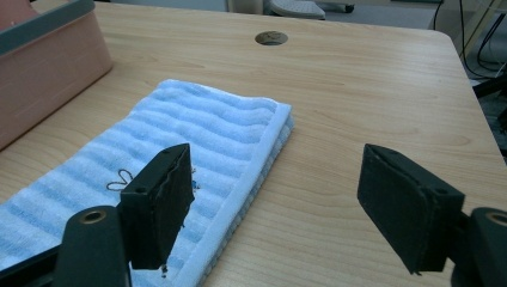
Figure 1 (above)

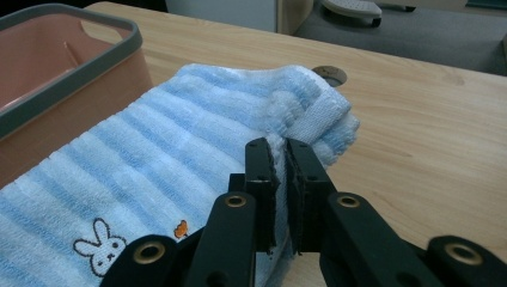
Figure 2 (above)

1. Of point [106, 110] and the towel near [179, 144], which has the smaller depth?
the towel near [179, 144]
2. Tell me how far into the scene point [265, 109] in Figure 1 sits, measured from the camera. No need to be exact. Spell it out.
two hundred thirty-two millimetres
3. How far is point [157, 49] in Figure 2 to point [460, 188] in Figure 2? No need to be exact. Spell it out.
four hundred thirty-five millimetres
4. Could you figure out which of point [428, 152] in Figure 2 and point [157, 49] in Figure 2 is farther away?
point [157, 49] in Figure 2
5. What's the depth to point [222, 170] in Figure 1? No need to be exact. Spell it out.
two hundred four millimetres
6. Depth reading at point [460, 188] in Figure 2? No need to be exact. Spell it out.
two hundred twenty-six millimetres
